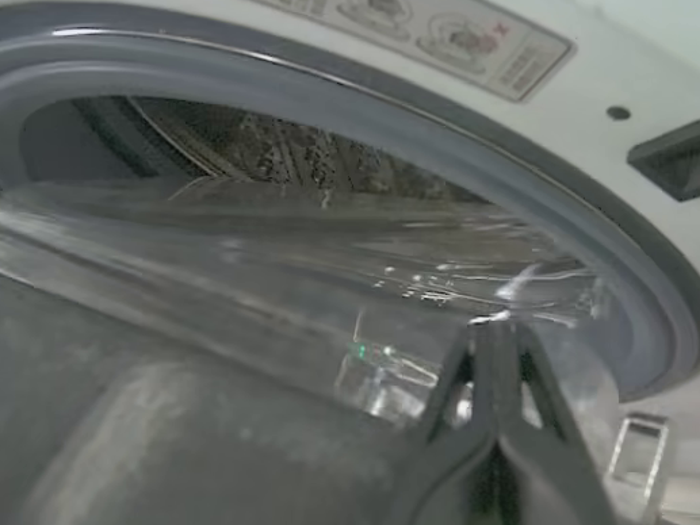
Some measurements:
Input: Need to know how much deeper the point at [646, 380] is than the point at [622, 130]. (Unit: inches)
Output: Looks like 5.2 inches.
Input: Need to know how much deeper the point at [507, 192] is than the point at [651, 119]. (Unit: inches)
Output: Looks like 1.8 inches.
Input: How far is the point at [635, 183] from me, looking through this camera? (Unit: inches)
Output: Its depth is about 6.9 inches.
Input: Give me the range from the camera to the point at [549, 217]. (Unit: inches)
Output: Approximately 7.8 inches.
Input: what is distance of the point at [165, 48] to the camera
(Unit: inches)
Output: 7.6 inches from the camera.
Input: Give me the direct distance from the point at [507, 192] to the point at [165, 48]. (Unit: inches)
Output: 3.9 inches
